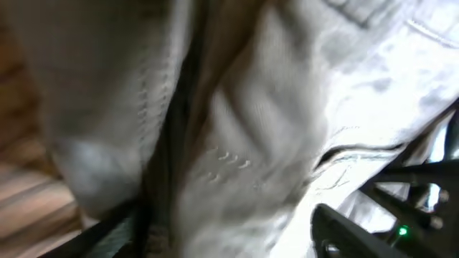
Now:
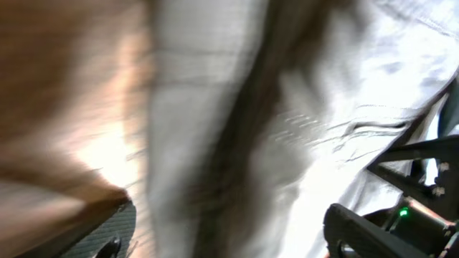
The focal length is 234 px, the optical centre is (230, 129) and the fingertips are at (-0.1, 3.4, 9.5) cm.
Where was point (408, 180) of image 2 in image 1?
[404, 205]
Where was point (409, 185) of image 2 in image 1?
[403, 211]
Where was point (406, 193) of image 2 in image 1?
[399, 219]
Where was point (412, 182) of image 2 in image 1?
[407, 208]
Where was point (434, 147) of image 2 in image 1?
[434, 172]
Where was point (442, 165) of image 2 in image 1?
[441, 192]
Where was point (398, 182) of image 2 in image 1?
[392, 207]
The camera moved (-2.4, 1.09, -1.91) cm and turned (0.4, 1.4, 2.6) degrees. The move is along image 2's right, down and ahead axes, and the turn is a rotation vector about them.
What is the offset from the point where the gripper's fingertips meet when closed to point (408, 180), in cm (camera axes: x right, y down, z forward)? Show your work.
Match in image 1: (404, 205)
Lens distortion: small
Corrected for the turn = (404, 205) rotated by (-0.4, -1.4, -2.6) degrees = (399, 198)
Parallax in y = 198 - 180 = 18 px
Pixels from centre = 198 - 129 = 69 px
Depth = (focal length * move down - pixels from centre * move ahead) / parallax = (234 * 1.09 - 69 * (-1.91)) / 18 = (255.06 - (-131.79)) / 18 = 386.85 / 18 = 21.5 cm
Right of the camera ≈ 16.6 cm
Down from the camera ≈ 4.7 cm
From the fingertips = (right, down, depth) - fingertips = (16.6, 4.7, 21.5) - (-0.1, 3.4, 9.5) = (16.7, 1.3, 12.0) cm
Would closing now pinch that exact spot? no
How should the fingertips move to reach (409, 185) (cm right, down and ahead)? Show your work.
Match in image 1: (403, 211)
Lens distortion: small
Corrected for the turn = (403, 211) rotated by (-0.4, -1.4, -2.6) degrees = (398, 204)
Parallax in y = 204 - 185 = 19 px
Pixels from centre = 204 - 129 = 75 px
Depth = (focal length * move down - pixels from centre * move ahead) / parallax = (234 * 1.09 - 75 * (-1.91)) / 19 = (255.06 - (-143.25)) / 19 = 398.31 / 19 = 21.0 cm
Right of the camera ≈ 16.3 cm
Down from the camera ≈ 5.1 cm
From the fingertips = (right, down, depth) - fingertips = (16.3, 5.1, 21.0) - (-0.1, 3.4, 9.5) = (16.4, 1.7, 11.5) cm
Would closing now pinch that exact spot? no
